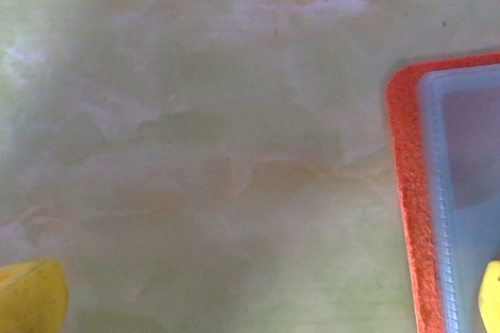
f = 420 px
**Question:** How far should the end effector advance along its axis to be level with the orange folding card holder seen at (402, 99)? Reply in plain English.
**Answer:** 28 mm along the approach axis.

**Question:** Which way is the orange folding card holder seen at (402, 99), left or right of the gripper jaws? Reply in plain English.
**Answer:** Right for the orange folding card holder seen at (402, 99).

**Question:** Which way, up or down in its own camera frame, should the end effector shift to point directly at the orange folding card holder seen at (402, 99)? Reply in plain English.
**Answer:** Needs to go up.

